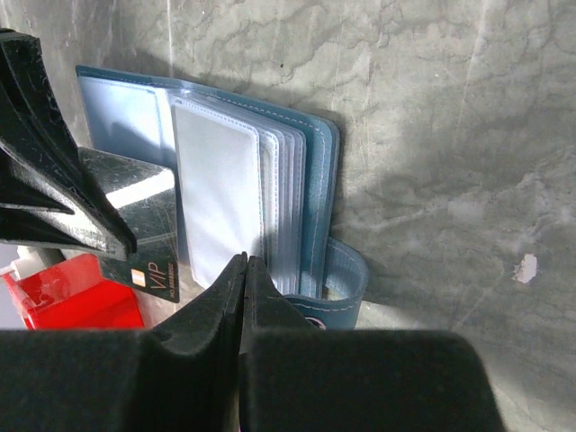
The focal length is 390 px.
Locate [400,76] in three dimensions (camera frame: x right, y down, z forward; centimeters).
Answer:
(2.9, -3.6, 10.1)

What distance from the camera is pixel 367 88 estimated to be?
109 millimetres

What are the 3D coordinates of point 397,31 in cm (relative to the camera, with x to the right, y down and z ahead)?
(2.7, -4.6, 9.8)

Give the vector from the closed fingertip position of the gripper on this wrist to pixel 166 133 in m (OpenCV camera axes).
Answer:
(-0.039, -0.055, 0.024)

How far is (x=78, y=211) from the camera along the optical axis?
0.192 m

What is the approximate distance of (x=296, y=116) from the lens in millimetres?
125

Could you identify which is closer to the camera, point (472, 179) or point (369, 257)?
point (472, 179)

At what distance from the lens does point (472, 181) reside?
9.9 centimetres

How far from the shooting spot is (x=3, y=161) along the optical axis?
19.1cm

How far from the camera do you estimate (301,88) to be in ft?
0.410

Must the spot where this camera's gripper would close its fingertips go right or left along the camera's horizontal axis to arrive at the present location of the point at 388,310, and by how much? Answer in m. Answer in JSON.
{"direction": "right", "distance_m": 0.049}

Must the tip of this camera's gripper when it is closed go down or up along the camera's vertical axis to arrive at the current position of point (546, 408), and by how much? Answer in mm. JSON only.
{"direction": "down", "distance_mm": 33}

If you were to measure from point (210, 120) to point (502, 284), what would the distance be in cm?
10.6

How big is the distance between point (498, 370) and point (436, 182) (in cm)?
5.6

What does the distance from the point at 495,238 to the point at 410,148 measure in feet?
0.101

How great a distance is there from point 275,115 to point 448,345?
10.8cm

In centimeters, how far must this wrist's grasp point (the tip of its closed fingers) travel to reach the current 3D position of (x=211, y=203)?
3.2

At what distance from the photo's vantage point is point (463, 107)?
0.094m

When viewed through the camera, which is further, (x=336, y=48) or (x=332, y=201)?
(x=332, y=201)

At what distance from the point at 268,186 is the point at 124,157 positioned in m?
0.098

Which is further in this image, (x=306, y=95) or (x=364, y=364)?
(x=306, y=95)

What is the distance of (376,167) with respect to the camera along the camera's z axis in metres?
0.116

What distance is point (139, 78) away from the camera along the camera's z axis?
171mm

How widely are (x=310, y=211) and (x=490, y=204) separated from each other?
0.056 meters

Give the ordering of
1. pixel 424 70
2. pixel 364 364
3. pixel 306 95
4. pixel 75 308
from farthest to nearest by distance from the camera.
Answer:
1. pixel 75 308
2. pixel 306 95
3. pixel 424 70
4. pixel 364 364

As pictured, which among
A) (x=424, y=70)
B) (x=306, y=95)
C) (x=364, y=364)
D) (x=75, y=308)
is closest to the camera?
(x=364, y=364)

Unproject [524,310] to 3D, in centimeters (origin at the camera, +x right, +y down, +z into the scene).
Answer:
(5.9, 2.4, 10.2)
